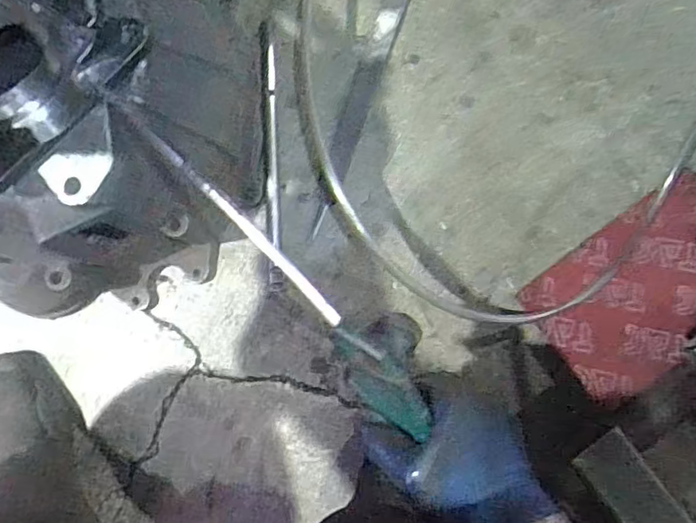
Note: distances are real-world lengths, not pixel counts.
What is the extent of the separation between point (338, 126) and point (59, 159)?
292mm

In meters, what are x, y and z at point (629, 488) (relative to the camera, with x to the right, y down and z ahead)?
(0.231, 0.186, 0.459)

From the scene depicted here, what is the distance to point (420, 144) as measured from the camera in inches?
24.03

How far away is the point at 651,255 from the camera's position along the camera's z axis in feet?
1.919

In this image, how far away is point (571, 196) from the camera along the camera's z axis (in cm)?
60.4

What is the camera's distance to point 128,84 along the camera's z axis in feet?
1.488

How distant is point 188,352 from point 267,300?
0.104 metres

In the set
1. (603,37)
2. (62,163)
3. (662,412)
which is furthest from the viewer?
(603,37)

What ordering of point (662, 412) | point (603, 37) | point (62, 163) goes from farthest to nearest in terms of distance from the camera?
1. point (603, 37)
2. point (662, 412)
3. point (62, 163)

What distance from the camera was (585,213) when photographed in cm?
60.2

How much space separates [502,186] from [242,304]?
1.016 feet

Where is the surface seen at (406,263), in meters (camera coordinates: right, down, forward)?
(0.063, 0.002, 0.602)

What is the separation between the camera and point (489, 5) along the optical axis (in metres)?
0.626

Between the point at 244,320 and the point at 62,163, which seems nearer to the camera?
the point at 62,163

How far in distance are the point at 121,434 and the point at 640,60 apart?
699 millimetres

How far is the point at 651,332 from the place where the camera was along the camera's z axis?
1.888 ft

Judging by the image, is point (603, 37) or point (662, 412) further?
point (603, 37)

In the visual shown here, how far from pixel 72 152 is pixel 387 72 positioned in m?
0.339

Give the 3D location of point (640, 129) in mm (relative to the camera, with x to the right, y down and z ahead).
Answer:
(315, -142, 603)

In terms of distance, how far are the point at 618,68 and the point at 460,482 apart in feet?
1.647

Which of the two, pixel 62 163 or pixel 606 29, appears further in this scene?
pixel 606 29

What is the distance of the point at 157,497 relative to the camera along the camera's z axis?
60.1 cm

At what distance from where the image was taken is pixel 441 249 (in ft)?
1.978
